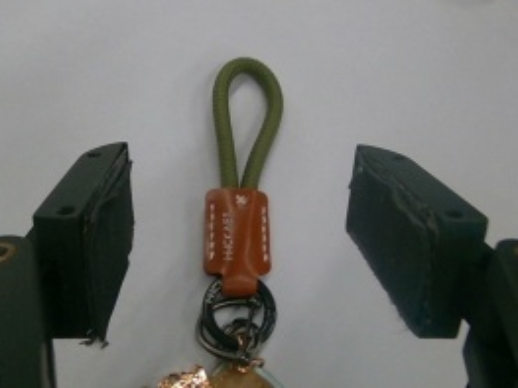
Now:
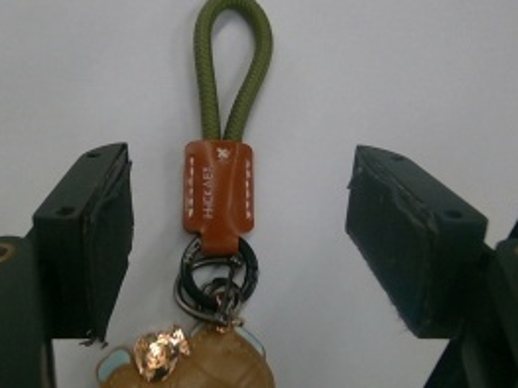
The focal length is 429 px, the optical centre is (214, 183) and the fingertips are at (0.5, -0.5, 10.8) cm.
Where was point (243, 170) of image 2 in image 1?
[259, 216]
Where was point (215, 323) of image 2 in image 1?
[237, 362]
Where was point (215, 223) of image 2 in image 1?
[235, 265]
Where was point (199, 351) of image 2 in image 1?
out of view
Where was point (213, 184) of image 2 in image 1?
[232, 228]
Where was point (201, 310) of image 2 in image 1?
[223, 349]
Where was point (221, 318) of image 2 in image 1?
[243, 355]
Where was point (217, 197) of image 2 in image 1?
[236, 241]
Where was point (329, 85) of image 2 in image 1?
[336, 140]
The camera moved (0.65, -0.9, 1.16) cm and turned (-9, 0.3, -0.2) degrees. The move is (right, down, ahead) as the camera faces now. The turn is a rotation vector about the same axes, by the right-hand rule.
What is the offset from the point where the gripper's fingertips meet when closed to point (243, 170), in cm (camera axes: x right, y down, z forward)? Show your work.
Same point in image 1: (259, 216)
Lens distortion: small
Without the rotation = (259, 216) rotated by (9, -0.3, 0.2) degrees = (257, 149)
Parallax in y = 149 - 170 = -21 px
Pixels from centre = 149 - 183 = -34 px
Depth = (focal length * move down - pixels from centre * move ahead) / parallax = (429 * (-0.9) - (-34) * 1.16) / (-21) = (-386.1 - (-39.44)) / (-21) = -346.66 / (-21) = 16.5 cm
Right of the camera = (x - centre x) * depth / focal length = (243 - 214) * 16.5 / 429 = 1.1 cm
Down from the camera = (y - centre y) * depth / focal length = (170 - 183) * 16.5 / 429 = -0.5 cm
Offset = (right, down, depth) - fingertips = (1.1, -0.5, 16.5) - (0.5, -0.5, 10.8) = (0.6, 0.0, 5.7) cm
If I closed now, would that point be between the fingertips? no
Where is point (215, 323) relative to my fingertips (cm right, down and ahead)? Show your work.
Same point in image 1: (237, 362)
Lens distortion: small
Without the rotation = (237, 362) rotated by (9, -0.3, 0.2) degrees = (233, 287)
Parallax in y = 287 - 323 = -36 px
Pixels from centre = 287 - 183 = 104 px
Depth = (focal length * move down - pixels from centre * move ahead) / parallax = (429 * (-0.9) - 104 * 1.16) / (-36) = (-386.1 - 120.64) / (-36) = -506.74 / (-36) = 14.1 cm
Right of the camera = (x - centre x) * depth / focal length = (215 - 214) * 14.1 / 429 = 0.0 cm
Down from the camera = (y - centre y) * depth / focal length = (323 - 183) * 14.1 / 429 = 4.6 cm
Offset = (right, down, depth) - fingertips = (0.0, 4.6, 14.1) - (0.5, -0.5, 10.8) = (-0.5, 5.1, 3.3) cm
If I closed now, would that point be between the fingertips? no
